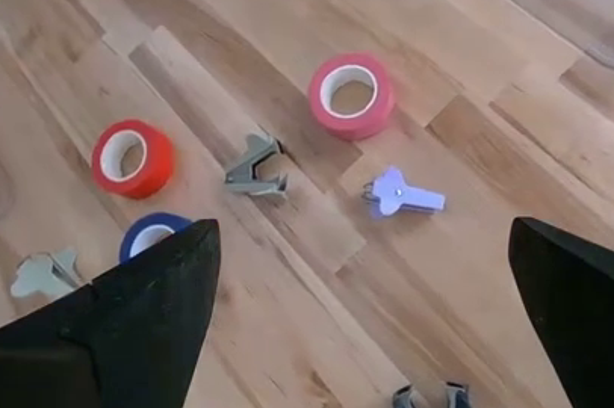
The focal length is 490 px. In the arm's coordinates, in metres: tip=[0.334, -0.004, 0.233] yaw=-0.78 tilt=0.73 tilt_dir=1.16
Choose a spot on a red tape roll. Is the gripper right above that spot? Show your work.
Red tape roll: at (130, 135)
Going straight down, the gripper lands at: (452, 286)
Error right in the picture ≈ -0.250 m
Error up in the picture ≈ 0.122 m
Picture right, in the arm's axes = (cos(yaw), sin(yaw)) = (cos(-0.78), sin(-0.78)) = (0.711, -0.703)
Picture up, in the arm's axes = (-sin(yaw), cos(yaw)) = (0.703, 0.711)
Move = error right × picture right + error up × picture up = -0.250 × (0.711, -0.703) + 0.122 × (0.703, 0.711) = (-0.092, 0.262) m
Target = tip + move = (0.334, -0.004) + (-0.092, 0.262) = (0.242, 0.258) m
Length of the move = √((-0.092)² + 0.262²) = 0.278 m
Lined up (within 0.02 m)? 0.278 ≥ 0.02, so no
